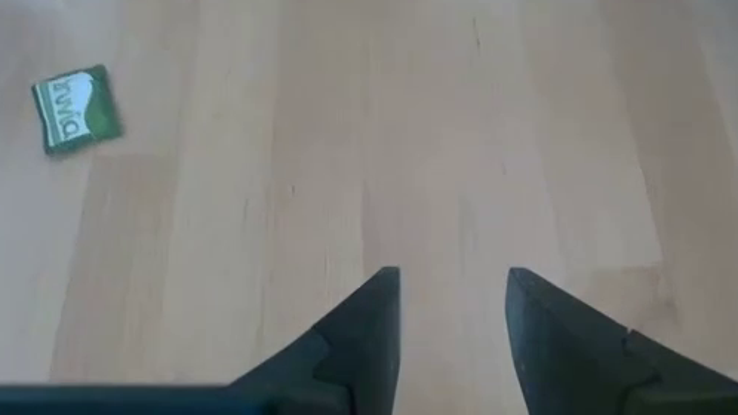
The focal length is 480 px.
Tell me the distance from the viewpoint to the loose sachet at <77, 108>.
25.8 centimetres
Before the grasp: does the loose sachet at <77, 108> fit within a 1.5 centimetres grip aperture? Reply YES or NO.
NO
